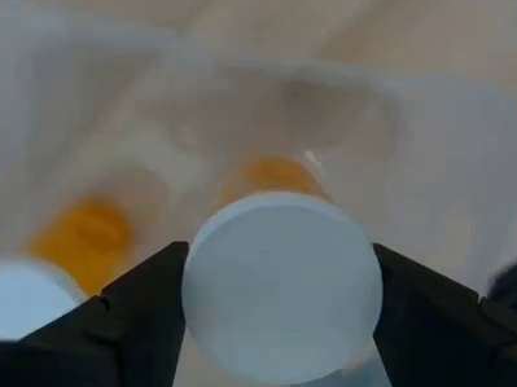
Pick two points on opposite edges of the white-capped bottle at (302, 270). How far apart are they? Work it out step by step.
Actual span ≈ 4.1 cm
Edges: (185, 270), (380, 270)
Apparent span = 380 - 185 = 195 px
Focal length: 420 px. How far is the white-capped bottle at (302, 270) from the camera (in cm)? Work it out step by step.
Depth = focal length * actual span / apparent span = 420 * 4.1 / 195 = 8.8 cm
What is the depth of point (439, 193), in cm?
21.5
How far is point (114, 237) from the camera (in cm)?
20.4
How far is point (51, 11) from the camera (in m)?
0.185
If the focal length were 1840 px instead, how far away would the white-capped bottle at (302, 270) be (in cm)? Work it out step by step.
Depth = focal length * actual span / apparent span = 1840 * 4.1 / 195 = 38.7 cm
